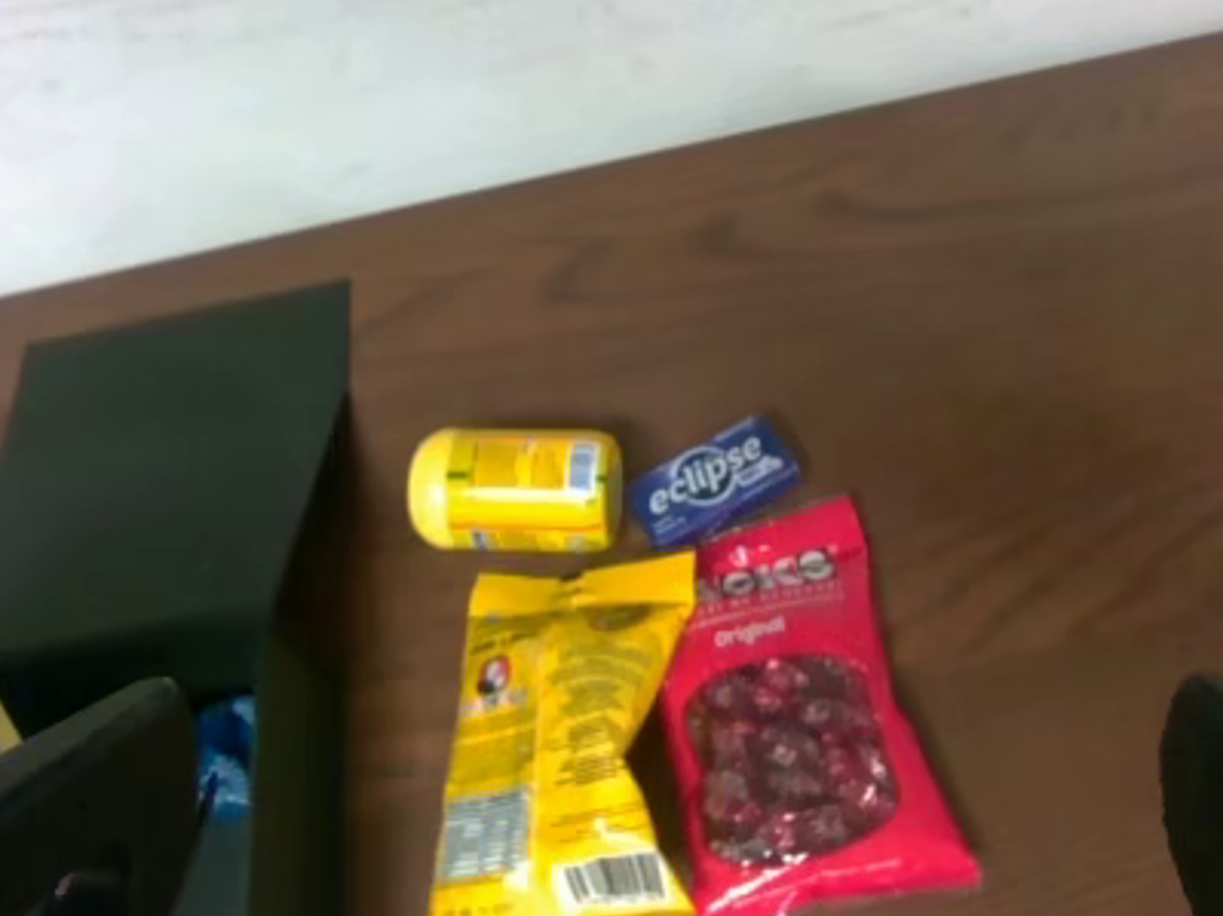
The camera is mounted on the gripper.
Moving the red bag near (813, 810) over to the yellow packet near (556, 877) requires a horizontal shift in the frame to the left.
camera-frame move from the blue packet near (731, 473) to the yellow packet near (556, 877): 7.2 cm to the left, 14.2 cm down and 10.6 cm back
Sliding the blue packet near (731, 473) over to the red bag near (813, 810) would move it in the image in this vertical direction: down.
